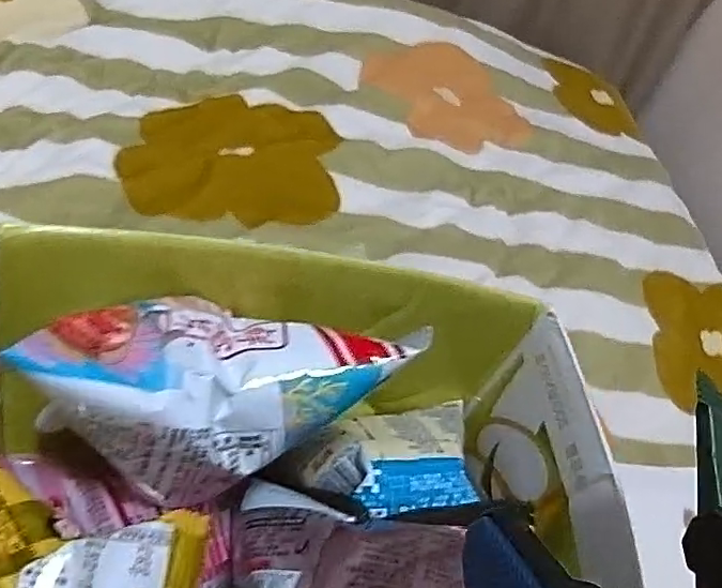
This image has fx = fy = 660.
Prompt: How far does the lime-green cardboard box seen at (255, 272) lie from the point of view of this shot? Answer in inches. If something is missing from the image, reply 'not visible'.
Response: About 10.1 inches.

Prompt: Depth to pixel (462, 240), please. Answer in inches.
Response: About 31.8 inches.

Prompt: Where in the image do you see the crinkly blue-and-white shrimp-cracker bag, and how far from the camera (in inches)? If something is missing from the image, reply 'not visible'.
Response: (202, 386), 7.5 inches

